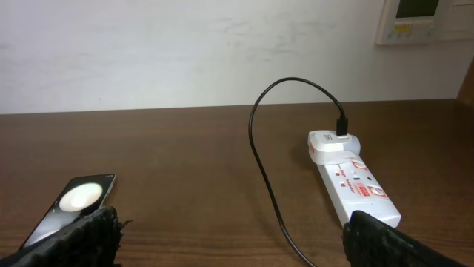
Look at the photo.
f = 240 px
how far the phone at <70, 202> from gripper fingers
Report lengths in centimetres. Around 34.4 centimetres, I'd say.
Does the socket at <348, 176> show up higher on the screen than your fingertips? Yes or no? Yes.
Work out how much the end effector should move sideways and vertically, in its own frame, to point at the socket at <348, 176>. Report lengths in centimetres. To line the gripper up with the socket at <348, 176> in its own frame, it should move 15.4 centimetres right and 11.9 centimetres down.
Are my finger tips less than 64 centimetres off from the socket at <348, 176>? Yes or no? yes
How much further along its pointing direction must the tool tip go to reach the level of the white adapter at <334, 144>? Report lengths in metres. The white adapter at <334, 144>: 0.236 metres.
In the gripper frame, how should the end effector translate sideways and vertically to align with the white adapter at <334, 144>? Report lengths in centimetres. The alignment correction needed for the white adapter at <334, 144> in the end effector's frame is 14.1 centimetres right and 8.8 centimetres down.
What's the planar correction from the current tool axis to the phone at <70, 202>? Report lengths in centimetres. The alignment correction needed for the phone at <70, 202> in the end effector's frame is 23.5 centimetres left and 16.0 centimetres down.
